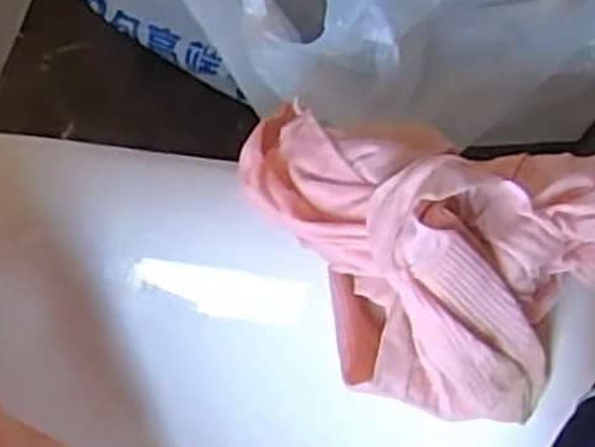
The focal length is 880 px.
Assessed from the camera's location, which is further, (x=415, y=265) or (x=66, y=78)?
(x=66, y=78)

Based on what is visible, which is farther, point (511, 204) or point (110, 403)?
point (110, 403)

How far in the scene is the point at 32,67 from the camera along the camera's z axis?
0.532 metres

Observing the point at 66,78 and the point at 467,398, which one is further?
the point at 66,78

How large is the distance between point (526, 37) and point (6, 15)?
445mm

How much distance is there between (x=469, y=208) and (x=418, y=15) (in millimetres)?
107

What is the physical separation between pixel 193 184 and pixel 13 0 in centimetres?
38.9

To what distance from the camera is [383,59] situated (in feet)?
1.209

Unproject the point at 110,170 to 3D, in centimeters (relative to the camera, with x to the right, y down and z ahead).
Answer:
(-8.1, -2.3, 37.5)

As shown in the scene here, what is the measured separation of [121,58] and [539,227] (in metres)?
0.295

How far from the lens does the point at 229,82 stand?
460mm

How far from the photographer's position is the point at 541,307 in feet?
1.065

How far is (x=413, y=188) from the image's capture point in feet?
0.955

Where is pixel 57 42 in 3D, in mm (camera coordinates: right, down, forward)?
(-143, -108, 520)

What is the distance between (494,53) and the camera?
40.2 centimetres

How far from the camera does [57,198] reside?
0.377m

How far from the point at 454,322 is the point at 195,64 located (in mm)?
224

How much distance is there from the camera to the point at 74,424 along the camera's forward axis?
0.381 metres

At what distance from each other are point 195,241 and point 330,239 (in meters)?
0.092

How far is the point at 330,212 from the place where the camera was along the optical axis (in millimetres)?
309

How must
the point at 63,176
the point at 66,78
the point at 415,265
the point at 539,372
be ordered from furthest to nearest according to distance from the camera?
the point at 66,78, the point at 63,176, the point at 539,372, the point at 415,265

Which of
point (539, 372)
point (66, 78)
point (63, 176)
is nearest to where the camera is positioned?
point (539, 372)

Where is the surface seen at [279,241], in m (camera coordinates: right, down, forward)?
(-0.008, 0.008, 0.381)
